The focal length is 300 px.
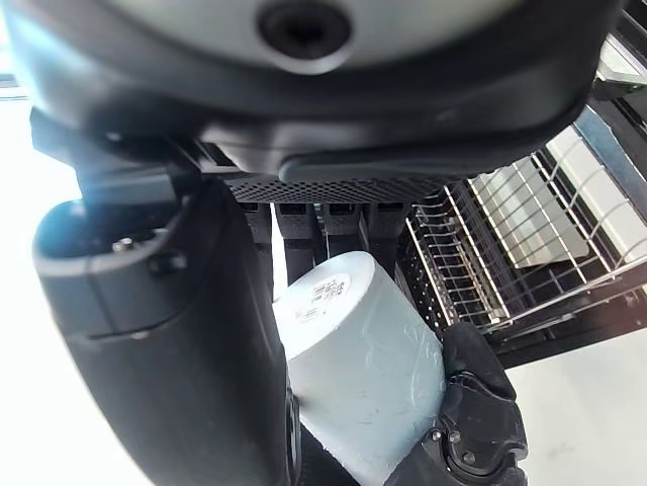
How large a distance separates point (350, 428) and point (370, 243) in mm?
74

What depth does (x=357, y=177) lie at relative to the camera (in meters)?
0.064

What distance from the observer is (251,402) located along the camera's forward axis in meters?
0.067

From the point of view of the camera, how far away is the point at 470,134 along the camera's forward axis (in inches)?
2.11

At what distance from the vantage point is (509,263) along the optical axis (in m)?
0.523

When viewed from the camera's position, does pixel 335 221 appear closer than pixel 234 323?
No

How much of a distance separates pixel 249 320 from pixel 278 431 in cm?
3.4

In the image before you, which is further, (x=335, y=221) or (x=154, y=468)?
(x=335, y=221)

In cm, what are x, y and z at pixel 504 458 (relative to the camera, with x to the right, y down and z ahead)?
(6.8, 7.7, 11.4)

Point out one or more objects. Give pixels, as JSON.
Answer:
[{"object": "pale grey cup", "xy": [359, 365]}]

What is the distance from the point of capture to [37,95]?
0.045 metres

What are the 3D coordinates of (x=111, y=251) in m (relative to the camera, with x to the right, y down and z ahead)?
(-0.036, 0.000, 0.052)

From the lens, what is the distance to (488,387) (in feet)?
0.413

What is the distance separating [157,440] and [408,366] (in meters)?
0.087

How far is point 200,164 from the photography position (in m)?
0.059

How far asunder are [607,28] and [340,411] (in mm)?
118

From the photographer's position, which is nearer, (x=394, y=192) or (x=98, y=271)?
(x=98, y=271)

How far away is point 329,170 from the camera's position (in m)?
0.060
